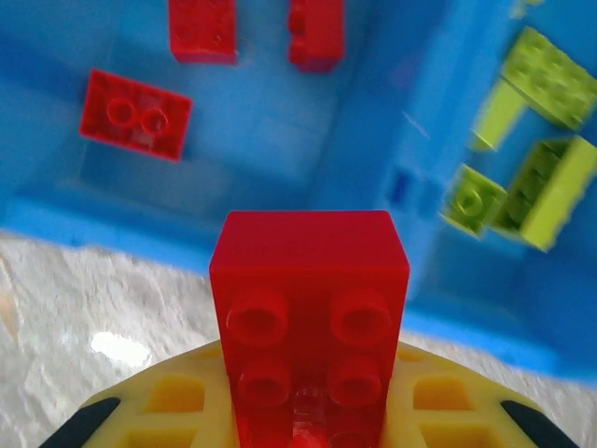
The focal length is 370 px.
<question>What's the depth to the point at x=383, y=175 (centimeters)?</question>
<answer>Approximately 11 cm.</answer>
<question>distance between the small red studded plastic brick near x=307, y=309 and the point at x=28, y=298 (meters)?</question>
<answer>Approximately 0.22 m.</answer>
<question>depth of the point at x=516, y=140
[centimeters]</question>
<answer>Approximately 23 cm.</answer>
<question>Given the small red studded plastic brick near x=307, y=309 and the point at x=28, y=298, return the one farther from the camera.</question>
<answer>The point at x=28, y=298.</answer>
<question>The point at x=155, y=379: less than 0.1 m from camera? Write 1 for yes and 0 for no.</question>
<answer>1</answer>
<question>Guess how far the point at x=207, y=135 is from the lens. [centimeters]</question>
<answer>Approximately 21 cm.</answer>
